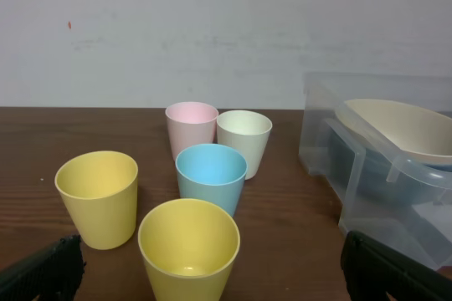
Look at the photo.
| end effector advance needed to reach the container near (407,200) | 12.4 cm |
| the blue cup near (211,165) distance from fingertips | 22.8 cm |
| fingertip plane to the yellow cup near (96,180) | 17.8 cm |
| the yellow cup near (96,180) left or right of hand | left |
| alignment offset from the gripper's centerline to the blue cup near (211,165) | right by 0.5 cm / down by 8.5 cm |
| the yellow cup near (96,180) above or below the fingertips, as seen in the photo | above |
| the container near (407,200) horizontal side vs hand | right |
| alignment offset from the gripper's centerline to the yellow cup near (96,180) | left by 11.9 cm / down by 8.5 cm |
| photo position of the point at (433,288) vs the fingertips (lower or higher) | lower |
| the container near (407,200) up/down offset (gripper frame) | down by 7.1 cm |
